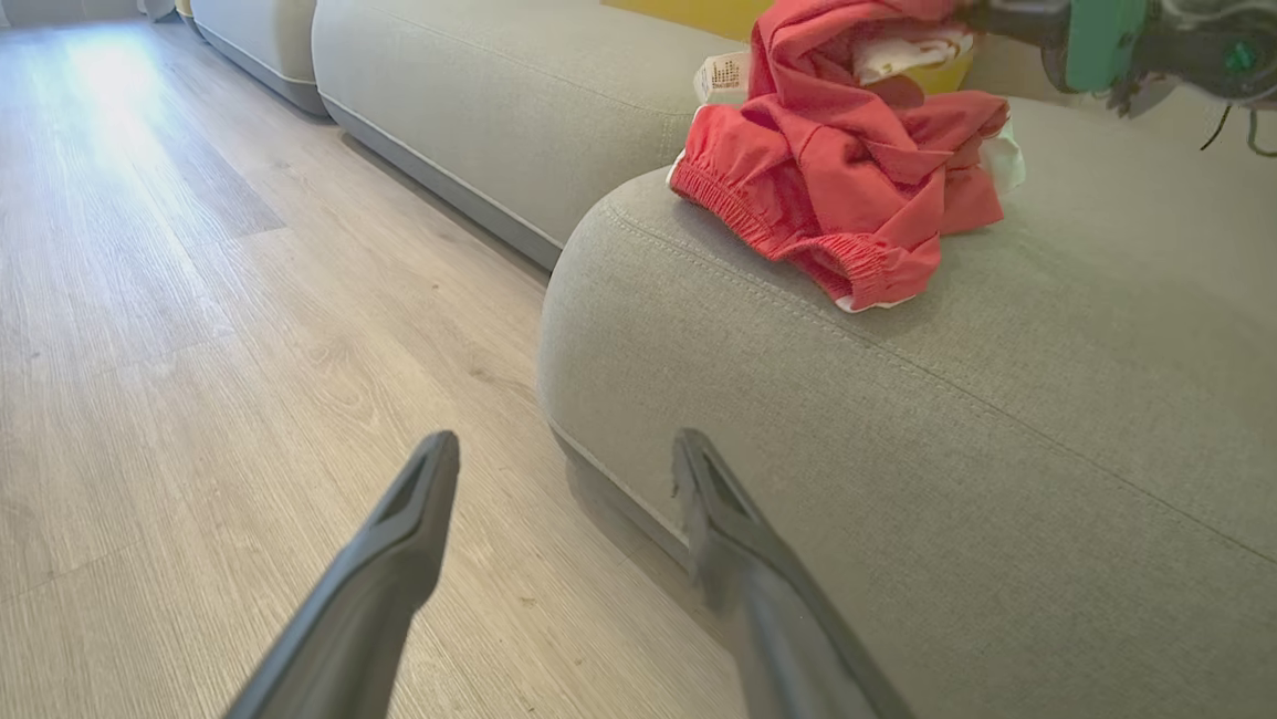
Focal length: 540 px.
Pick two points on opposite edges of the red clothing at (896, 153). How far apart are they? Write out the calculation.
True span ≈ 20.0 cm
Endpoints: (751, 60), (999, 219)
Span in pixels = sqrt((999 - 751)^2 + (219 - 60)^2) = 295 px
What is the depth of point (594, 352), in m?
0.453
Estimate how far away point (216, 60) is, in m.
1.919
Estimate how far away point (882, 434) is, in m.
0.303
